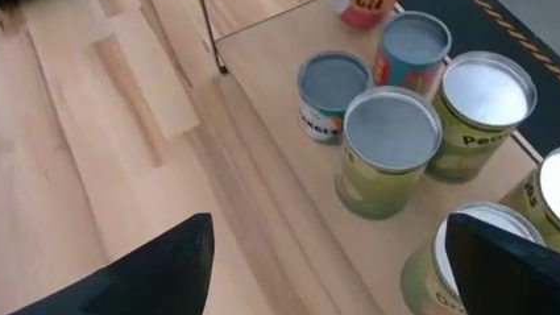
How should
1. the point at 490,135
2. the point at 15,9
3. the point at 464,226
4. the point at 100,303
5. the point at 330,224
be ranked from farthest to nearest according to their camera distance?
the point at 15,9
the point at 330,224
the point at 490,135
the point at 464,226
the point at 100,303

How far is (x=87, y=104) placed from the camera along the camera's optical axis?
1.623ft

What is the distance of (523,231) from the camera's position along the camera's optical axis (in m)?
0.26

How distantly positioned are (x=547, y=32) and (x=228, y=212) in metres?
1.71

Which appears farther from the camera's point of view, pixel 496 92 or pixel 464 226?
pixel 496 92

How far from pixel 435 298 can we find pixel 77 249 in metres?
0.33

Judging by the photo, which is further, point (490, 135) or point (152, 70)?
point (152, 70)

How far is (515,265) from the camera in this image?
78 mm

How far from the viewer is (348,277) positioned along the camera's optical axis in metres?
0.39

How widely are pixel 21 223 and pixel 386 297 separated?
353mm

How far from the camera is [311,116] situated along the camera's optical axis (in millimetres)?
376

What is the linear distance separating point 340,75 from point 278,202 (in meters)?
0.14

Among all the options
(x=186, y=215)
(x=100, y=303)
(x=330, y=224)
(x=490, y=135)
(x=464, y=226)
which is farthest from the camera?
(x=186, y=215)

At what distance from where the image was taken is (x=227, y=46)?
18.29 inches

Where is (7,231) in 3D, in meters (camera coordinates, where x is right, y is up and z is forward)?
(-0.265, -0.072, 0.427)

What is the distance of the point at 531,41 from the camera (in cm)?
159.6

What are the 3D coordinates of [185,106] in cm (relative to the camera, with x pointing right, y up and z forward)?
(-10.6, 5.7, 48.8)

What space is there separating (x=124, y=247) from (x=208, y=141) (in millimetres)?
134

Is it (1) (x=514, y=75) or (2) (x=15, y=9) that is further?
(2) (x=15, y=9)

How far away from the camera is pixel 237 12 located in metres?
0.55

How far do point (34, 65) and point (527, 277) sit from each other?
22.78 inches

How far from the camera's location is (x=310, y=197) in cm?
38.5

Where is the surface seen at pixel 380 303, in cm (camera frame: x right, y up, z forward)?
(7.9, -11.5, 33.7)
